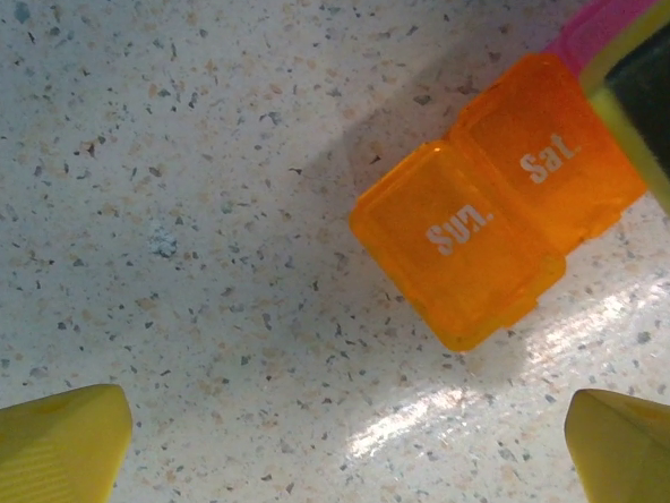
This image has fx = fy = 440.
Q1. What is the distance between the spot at pixel 404,248 and the spot at pixel 120,317, measured point to point?
(a) 680mm
(b) 341mm
(c) 86mm
(d) 171mm
A1. (c) 86mm

Q2. What's the depth of the spot at pixel 185,365 in this frame?
(a) 55mm
(b) 129mm
(c) 36mm
(d) 84mm
A2. (b) 129mm

Q3. What's the front-to-back distance from the spot at pixel 446,293 to the spot at pixel 529,497, relative to the camera?
(a) 30mm
(b) 17mm
A3. (a) 30mm

Q4. Which sits further from the lens, the spot at pixel 285,267 or the spot at pixel 645,161?
(a) the spot at pixel 285,267
(b) the spot at pixel 645,161
A4. (a) the spot at pixel 285,267

Q5. What's the camera depth reading for the spot at pixel 120,317?
(a) 184mm
(b) 128mm
A5. (b) 128mm

Q6. Let me know the depth of the spot at pixel 404,248.
(a) 826mm
(b) 200mm
(c) 99mm
(d) 407mm
A6. (c) 99mm

